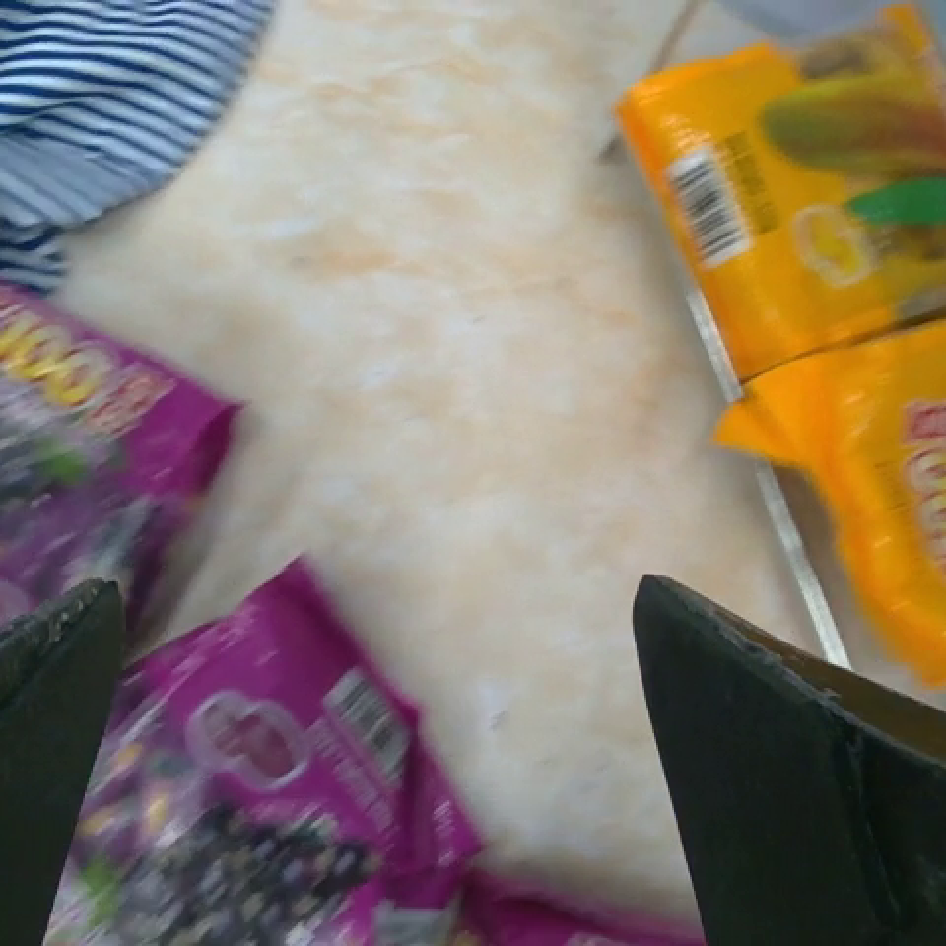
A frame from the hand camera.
<question>Swinging the camera to the right, is the orange candy bag near [945, 432] lost from view later or earlier than the middle of the current shot?
(A) earlier (B) later</question>
<answer>B</answer>
<question>If someone accidentally deleted half the image and the orange candy bag near [945, 432] survived, which half went, right or left?
(A) right (B) left</question>
<answer>B</answer>
